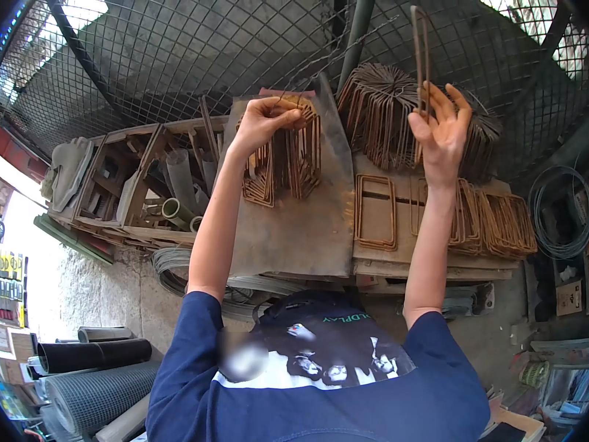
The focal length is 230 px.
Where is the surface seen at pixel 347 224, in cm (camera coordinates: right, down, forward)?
(12.5, 0.8, 52.5)

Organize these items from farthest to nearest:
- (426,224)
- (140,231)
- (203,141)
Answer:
(203,141)
(140,231)
(426,224)

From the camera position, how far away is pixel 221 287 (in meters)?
0.348

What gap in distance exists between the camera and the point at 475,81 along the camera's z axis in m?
0.560

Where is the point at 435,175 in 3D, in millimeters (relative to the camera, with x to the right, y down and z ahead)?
(176, -57, 239)

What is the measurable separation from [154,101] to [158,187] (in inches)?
20.21

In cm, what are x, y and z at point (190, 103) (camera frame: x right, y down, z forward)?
(-56.6, -63.9, 101.5)

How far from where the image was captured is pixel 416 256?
335 millimetres

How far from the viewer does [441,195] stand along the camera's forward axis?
9.93 inches

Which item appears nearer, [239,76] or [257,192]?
[257,192]

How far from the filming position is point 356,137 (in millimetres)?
598

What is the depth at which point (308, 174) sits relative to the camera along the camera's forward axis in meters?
0.587

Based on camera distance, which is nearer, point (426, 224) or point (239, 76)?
point (426, 224)

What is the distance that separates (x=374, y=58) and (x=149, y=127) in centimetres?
115.4

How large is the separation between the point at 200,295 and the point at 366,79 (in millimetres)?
600

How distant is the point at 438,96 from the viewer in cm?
23.6

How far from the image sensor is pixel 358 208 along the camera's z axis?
54.5 cm

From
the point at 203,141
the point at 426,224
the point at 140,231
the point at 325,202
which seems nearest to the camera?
the point at 426,224

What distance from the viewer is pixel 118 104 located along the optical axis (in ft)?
3.030

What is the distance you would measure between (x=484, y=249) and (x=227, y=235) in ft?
2.146

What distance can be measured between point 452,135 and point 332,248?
0.349 metres

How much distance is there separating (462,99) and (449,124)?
4.2 cm
